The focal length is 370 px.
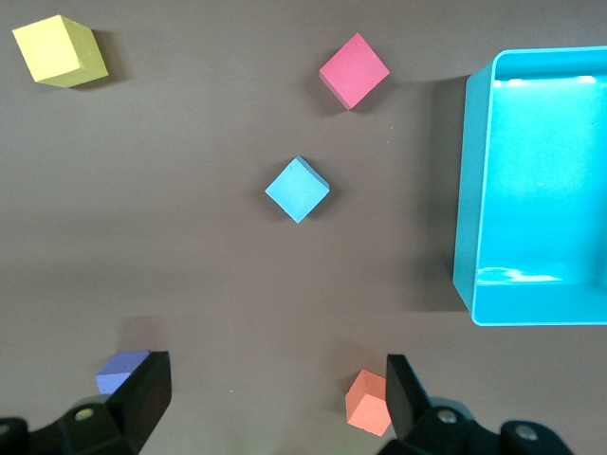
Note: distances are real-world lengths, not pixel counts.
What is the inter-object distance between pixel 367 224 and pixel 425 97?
0.188 m

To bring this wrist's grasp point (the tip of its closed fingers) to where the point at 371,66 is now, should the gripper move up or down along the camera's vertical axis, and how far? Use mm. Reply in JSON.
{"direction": "up", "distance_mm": 249}

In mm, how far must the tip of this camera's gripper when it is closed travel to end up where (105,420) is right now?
76

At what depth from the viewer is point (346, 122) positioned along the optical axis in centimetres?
49.9

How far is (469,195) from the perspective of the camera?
0.471 meters

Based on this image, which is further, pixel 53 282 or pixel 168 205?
pixel 53 282

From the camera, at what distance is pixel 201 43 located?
480 millimetres

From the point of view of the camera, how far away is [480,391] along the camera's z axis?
0.598 meters

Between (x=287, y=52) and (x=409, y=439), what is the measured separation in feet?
1.581

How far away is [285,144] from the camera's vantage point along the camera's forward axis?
0.510m

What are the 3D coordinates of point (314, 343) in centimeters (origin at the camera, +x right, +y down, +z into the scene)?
(1.4, 18.4, 58.9)

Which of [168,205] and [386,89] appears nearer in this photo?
[386,89]

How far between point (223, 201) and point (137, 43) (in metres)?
0.237

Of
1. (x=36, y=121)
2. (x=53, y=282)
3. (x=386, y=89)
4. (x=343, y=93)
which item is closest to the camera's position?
(x=343, y=93)

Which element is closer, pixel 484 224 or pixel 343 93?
pixel 343 93

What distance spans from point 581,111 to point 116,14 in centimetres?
62.5

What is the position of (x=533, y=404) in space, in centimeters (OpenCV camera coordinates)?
(37.6, 29.0, 60.0)

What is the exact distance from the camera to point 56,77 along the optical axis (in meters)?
0.448

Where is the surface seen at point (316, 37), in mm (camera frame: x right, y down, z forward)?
(14, -248, 473)

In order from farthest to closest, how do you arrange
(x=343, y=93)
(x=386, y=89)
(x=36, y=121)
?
(x=36, y=121) → (x=386, y=89) → (x=343, y=93)

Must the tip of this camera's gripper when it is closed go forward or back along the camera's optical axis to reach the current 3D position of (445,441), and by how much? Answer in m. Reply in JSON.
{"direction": "back", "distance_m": 0.070}

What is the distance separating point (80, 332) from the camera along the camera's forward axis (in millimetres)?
603

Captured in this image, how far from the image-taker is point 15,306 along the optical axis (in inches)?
23.48

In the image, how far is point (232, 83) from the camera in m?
0.492

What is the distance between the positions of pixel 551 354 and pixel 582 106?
1.223ft

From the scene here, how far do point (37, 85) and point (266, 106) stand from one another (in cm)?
32.1

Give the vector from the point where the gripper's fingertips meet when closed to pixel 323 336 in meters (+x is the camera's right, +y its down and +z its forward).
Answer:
(0.040, 0.113, 0.421)
